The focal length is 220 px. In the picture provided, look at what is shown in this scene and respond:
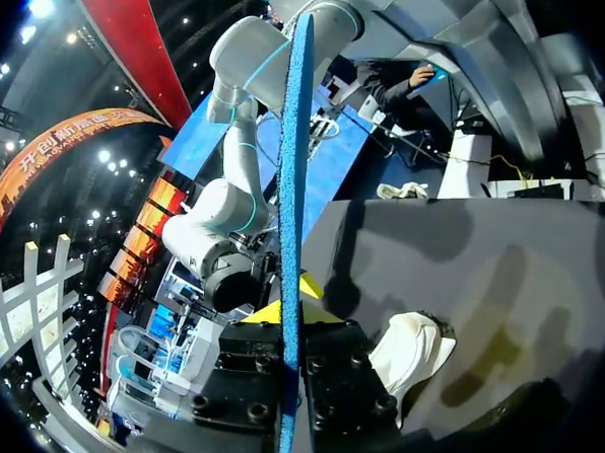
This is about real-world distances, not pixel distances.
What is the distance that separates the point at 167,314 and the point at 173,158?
16.083 ft

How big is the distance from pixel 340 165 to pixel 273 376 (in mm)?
2515

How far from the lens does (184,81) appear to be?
4.118 meters

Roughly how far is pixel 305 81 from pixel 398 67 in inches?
58.46

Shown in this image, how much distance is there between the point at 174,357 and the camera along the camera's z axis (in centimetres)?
393.8

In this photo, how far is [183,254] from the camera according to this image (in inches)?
14.36

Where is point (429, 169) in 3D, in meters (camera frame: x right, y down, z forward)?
(1.081, -0.478, 1.548)

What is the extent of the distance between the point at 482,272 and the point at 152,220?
6.783 meters

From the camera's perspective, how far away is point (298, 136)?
68mm

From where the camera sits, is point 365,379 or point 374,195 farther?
point 374,195

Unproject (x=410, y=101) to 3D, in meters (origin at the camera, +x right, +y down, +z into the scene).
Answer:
(0.648, -0.744, 1.008)

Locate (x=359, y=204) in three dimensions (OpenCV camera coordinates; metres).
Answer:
(0.208, -0.081, 0.760)

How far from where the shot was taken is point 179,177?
5380mm

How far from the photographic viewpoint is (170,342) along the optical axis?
421.6cm

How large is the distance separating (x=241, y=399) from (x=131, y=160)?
621.7cm

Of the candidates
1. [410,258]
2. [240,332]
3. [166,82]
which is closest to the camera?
[240,332]

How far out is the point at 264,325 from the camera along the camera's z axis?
0.085m

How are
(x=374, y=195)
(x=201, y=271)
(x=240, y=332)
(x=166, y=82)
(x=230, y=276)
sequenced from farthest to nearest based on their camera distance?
(x=166, y=82) > (x=374, y=195) > (x=201, y=271) > (x=230, y=276) > (x=240, y=332)

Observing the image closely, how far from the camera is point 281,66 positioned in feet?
0.832

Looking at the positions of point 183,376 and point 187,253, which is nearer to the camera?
point 187,253

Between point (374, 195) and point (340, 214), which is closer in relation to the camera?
point (340, 214)

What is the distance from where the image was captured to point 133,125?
130.24 inches

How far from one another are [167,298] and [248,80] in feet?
21.554
